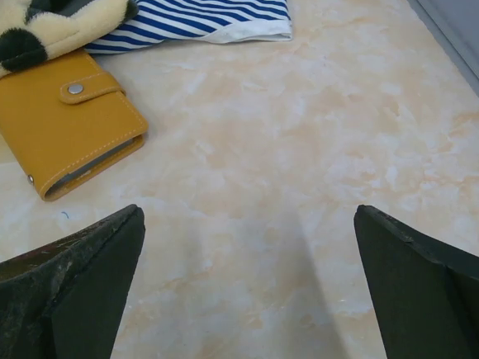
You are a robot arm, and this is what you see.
Would the card holder make it through a 14cm-wide passage? Write 1 for yes and 0 for no. 1
